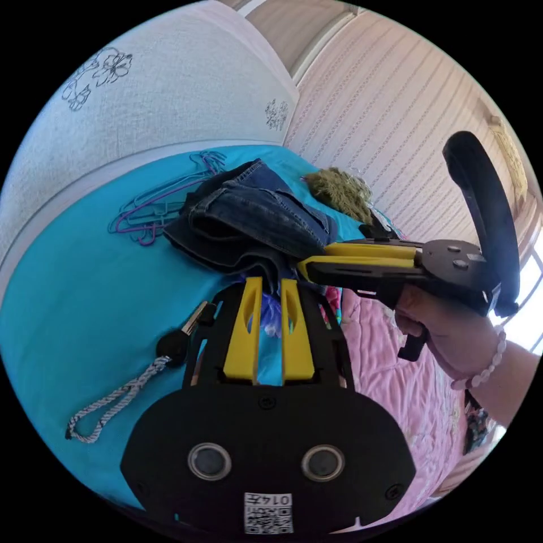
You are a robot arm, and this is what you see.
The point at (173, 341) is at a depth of 0.15 meters.
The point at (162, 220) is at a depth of 0.21 meters.
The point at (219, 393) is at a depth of 0.05 meters.
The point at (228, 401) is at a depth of 0.04 meters.
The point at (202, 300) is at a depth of 0.18 meters.
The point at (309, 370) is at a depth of 0.06 meters.
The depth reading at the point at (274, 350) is 0.19 meters.
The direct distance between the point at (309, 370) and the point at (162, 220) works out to 0.28 meters.
